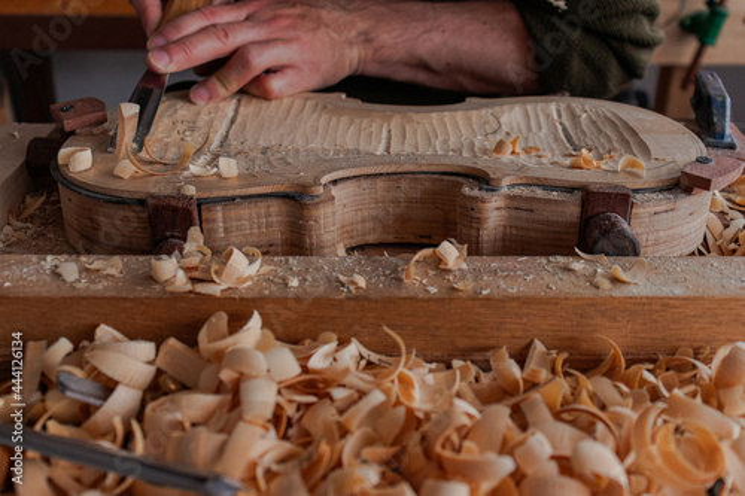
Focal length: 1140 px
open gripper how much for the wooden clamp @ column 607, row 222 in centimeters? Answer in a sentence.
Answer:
I'd put it at 2.8 cm.
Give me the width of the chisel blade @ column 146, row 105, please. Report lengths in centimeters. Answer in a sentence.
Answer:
I'd say 1.8 cm.
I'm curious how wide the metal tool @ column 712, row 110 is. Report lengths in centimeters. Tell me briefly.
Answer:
About 2.2 cm.
